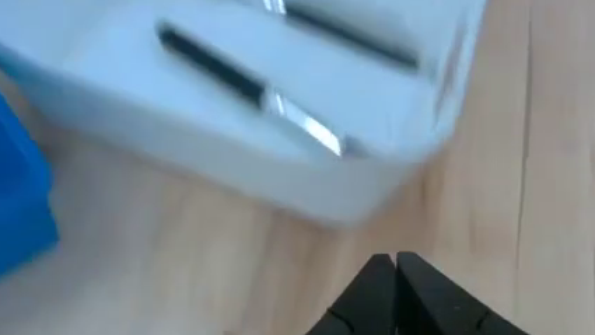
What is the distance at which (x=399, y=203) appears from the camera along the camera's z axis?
0.225 metres

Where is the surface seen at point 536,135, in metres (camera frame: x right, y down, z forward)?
(0.142, -0.019, 0.253)

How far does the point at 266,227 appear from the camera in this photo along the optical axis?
0.701 feet

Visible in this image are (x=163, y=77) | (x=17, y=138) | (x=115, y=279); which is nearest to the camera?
(x=17, y=138)

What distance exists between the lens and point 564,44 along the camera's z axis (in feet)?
0.965

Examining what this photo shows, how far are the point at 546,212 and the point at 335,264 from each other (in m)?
0.121

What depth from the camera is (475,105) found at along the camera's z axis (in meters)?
0.260

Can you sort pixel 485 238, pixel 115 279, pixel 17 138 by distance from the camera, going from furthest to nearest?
pixel 485 238 > pixel 115 279 > pixel 17 138

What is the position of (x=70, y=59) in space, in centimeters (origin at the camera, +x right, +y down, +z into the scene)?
(-11.2, -5.4, 24.7)

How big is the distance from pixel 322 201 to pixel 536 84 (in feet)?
0.577

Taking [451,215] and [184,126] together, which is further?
[451,215]

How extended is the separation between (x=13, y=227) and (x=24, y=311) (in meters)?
0.044

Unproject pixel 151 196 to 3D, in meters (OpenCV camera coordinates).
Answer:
(-0.066, 0.014, 0.217)

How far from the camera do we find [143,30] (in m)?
0.261

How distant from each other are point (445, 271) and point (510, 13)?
0.652 feet

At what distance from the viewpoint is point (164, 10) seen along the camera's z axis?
0.269 meters

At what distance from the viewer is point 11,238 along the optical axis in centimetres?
17.3

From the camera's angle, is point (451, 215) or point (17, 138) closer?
point (17, 138)

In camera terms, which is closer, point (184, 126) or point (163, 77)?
point (184, 126)

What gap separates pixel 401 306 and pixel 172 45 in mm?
203

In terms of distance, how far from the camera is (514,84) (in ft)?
0.889

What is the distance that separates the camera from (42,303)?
0.629ft
